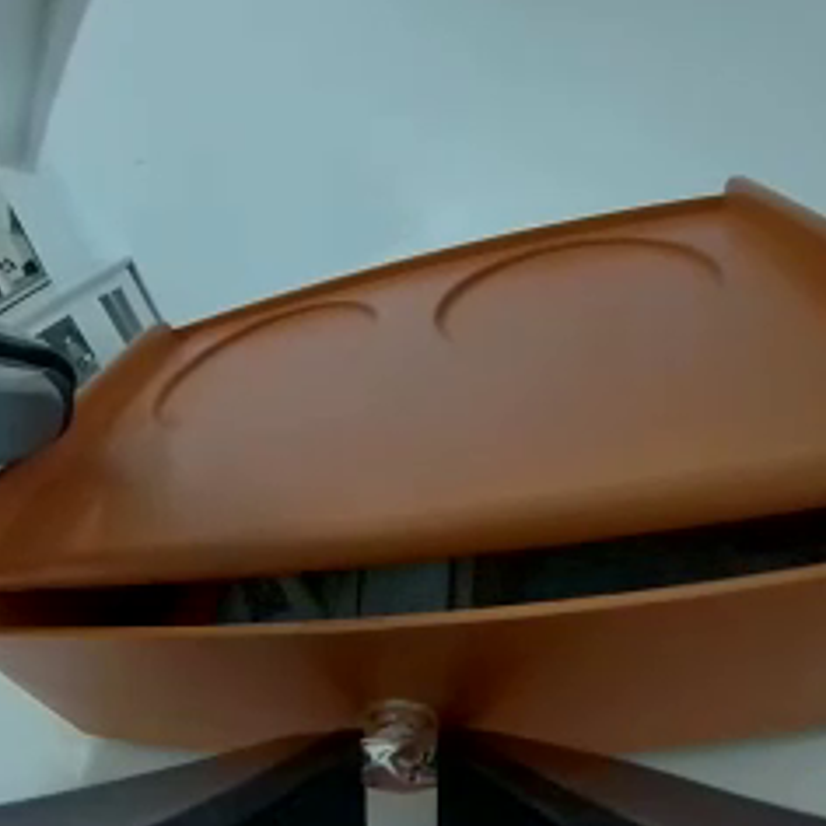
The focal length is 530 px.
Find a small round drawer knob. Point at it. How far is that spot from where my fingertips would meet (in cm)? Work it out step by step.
Where the fingertips would meet: at (382, 728), depth ≈ 10.7 cm
Small round drawer knob: at (397, 740), depth ≈ 10.4 cm
Ahead = object depth − fingertip depth = 10.4 − 10.7 = -0.3 cm
Right of the fingertips ≈ 0.3 cm
Down from the fingertips ≈ 0.2 cm
Distance = √(ahead² + right² + down²) = √((-0.3)² + 0.3² + 0.2²) = 0.5 cm
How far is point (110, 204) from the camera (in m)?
1.505
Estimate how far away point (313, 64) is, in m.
0.495
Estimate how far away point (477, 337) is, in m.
0.139
